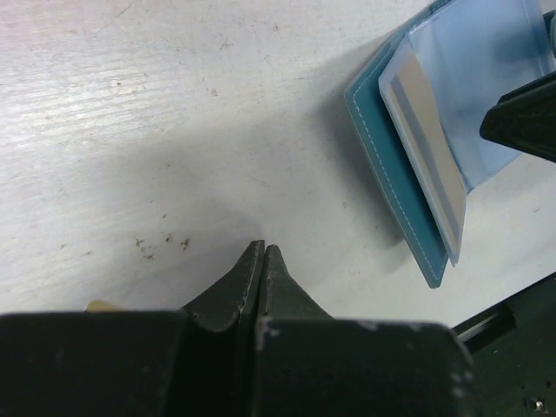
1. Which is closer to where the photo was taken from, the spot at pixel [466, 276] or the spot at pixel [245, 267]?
the spot at pixel [245, 267]
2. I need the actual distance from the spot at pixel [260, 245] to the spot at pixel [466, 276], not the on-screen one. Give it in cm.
15.7 centimetres
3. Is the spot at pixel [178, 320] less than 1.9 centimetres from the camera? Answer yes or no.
no
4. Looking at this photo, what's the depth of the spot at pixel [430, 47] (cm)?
16.9 centimetres
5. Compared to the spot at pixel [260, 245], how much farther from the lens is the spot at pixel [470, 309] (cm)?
9.0 centimetres
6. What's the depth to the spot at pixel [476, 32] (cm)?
17.2 centimetres
